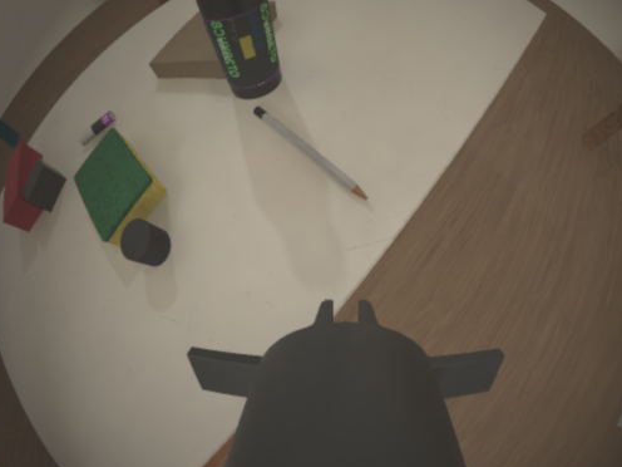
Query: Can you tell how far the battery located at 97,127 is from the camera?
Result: about 21.6 centimeters
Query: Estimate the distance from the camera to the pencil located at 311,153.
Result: about 18.5 centimeters
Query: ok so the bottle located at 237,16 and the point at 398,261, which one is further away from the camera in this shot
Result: the point at 398,261
